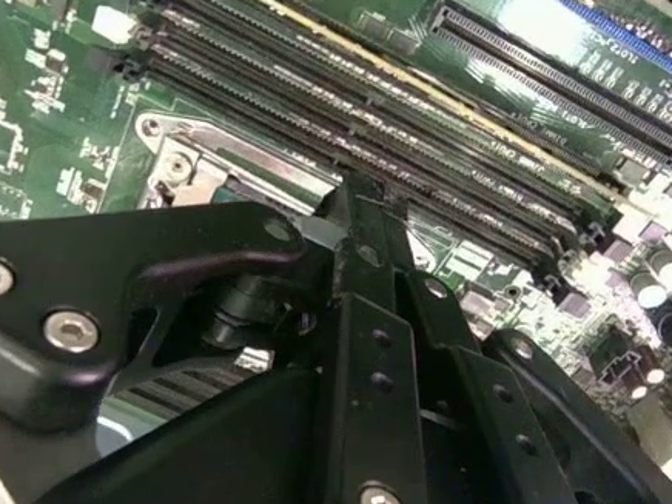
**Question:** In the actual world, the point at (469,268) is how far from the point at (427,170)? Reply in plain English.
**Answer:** Close to 3.8 centimeters.

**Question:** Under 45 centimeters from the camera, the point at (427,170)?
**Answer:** Yep.

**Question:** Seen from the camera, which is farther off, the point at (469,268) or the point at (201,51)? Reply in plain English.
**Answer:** I'd go with the point at (469,268).

